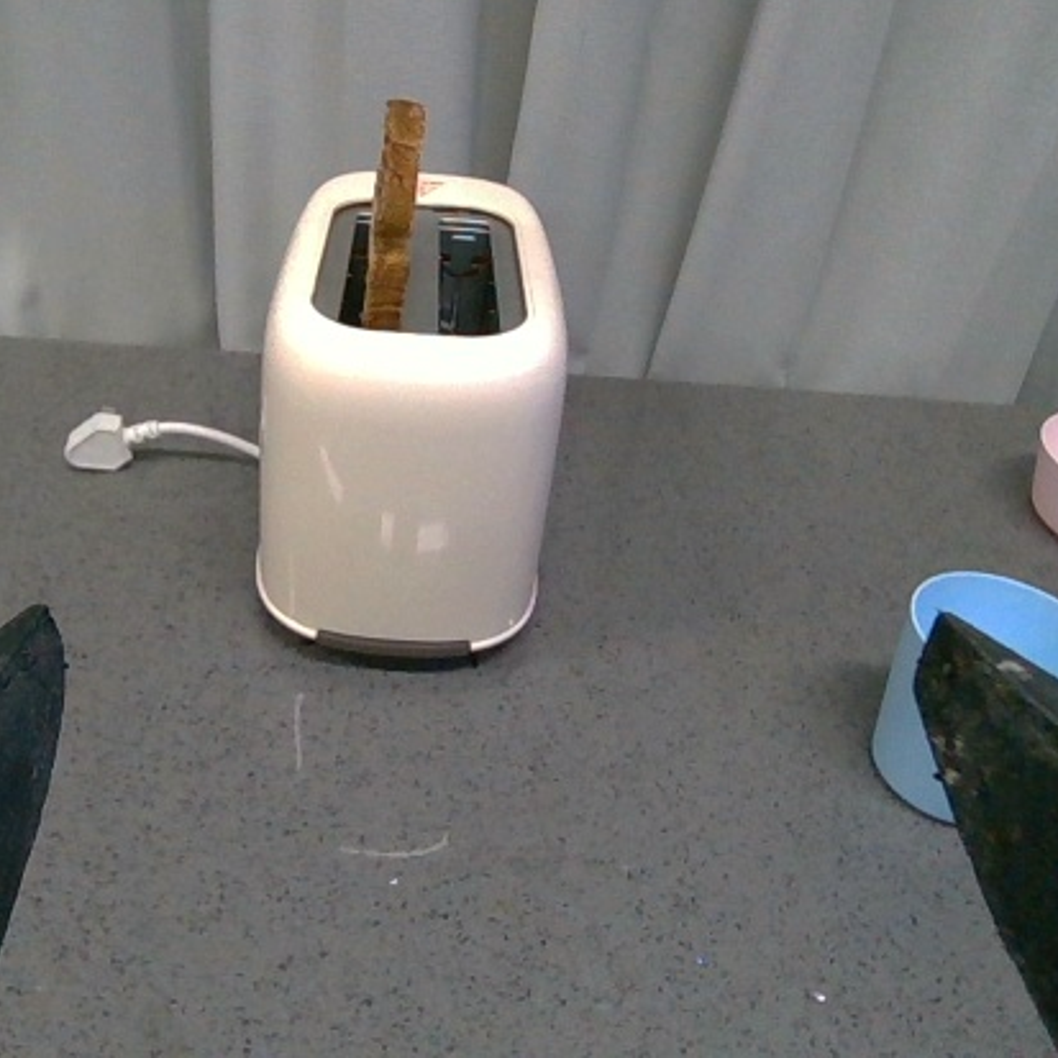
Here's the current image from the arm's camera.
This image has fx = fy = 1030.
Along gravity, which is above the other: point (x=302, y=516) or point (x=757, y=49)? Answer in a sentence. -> The one that's higher is point (x=757, y=49).
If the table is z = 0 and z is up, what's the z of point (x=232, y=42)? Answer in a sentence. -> Point (x=232, y=42) is 21.5 cm above the table.
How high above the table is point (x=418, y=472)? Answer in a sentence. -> Measured up from the table, point (x=418, y=472) is at 11.6 cm.
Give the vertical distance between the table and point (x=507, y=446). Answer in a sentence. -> Measured up from the table, point (x=507, y=446) is at 12.8 cm.
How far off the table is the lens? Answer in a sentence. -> The lens's height over the table is 35.2 cm.
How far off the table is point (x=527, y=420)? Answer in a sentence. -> Measured up from the table, point (x=527, y=420) is at 13.8 cm.
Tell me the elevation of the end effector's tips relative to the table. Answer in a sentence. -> The tool tip's height over the table is 28.1 cm.
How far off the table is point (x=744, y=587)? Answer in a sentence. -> Measured up from the table, point (x=744, y=587) is at 0.0 cm.
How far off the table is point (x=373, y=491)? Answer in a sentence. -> Relative to the table, the height of point (x=373, y=491) is 10.5 cm.
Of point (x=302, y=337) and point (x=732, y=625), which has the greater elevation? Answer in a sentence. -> The one that's higher is point (x=302, y=337).
